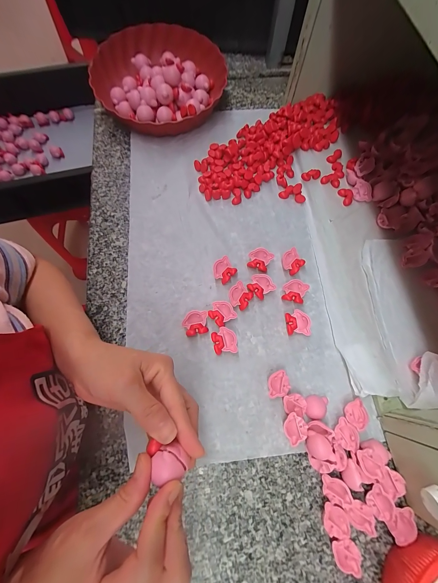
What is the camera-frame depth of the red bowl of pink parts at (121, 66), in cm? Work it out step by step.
Opposite edges: (88, 80), (227, 80)
Actual size across the line of sight ≈ 26.3 cm
Size in pixels = 227 − 88 = 139 px
Focal length ≈ 240 px
Distance from the camera = focal length × actual size ÷ size in pixels = 240 × 26.3 ÷ 139 = 45.4 cm
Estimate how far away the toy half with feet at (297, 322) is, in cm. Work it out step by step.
Opposite edges: (297, 309), (297, 333)
Actual size across the line of sight ≈ 3.5 cm
Size in pixels = 333 − 309 = 24 px
Distance from the camera = focal length × actual size ÷ size in pixels = 240 × 3.5 ÷ 24 = 35.0 cm
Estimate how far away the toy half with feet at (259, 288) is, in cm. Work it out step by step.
Opposite edges: (248, 290), (268, 275)
Actual size across the line of sight ≈ 3.7 cm
Size in pixels = √((268 − 248)² + (290 − 275)²) = 25 px
Distance from the camera = focal length × actual size ÷ size in pixels = 240 × 3.7 ÷ 25 = 35.5 cm
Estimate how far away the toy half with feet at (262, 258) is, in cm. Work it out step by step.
Opposite edges: (249, 253), (271, 260)
Actual size across the line of sight ≈ 3.6 cm
Size in pixels = √((271 − 249)² + (260 − 253)²) = 23 px
Distance from the camera = focal length × actual size ÷ size in pixels = 240 × 3.6 ÷ 23 = 37.6 cm
